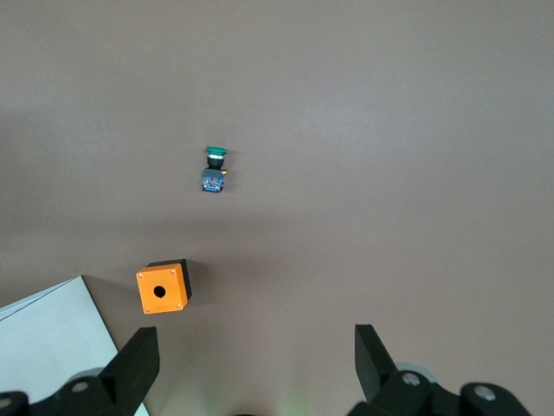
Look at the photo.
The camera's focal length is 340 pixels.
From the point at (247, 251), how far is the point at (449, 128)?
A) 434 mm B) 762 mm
A)
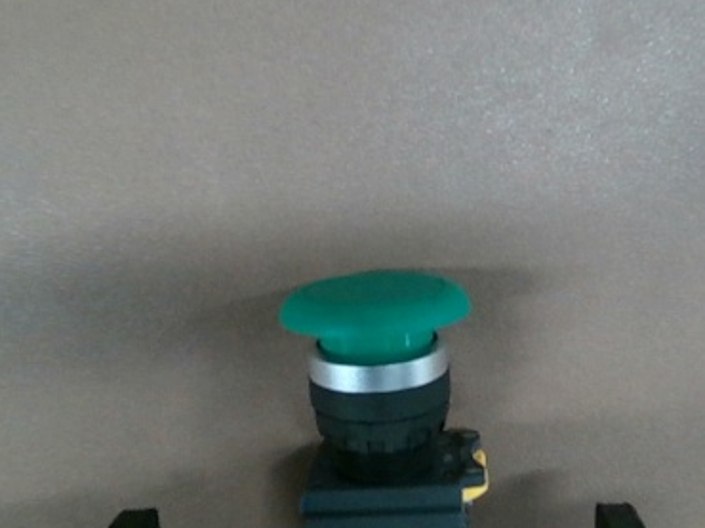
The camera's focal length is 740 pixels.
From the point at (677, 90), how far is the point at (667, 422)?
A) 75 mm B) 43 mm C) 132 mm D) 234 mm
A)
